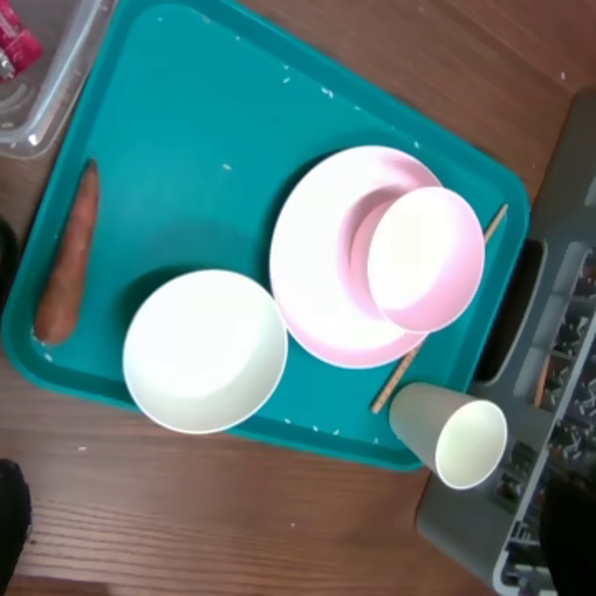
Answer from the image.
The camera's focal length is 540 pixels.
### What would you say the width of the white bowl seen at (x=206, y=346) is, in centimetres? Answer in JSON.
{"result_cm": 11.8}

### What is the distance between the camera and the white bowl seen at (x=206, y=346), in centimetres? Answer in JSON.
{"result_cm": 40.7}

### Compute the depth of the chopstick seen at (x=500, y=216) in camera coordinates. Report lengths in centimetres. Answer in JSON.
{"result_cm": 52.6}

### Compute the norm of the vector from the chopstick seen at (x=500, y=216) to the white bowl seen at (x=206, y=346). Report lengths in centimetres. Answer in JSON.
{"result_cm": 31.8}

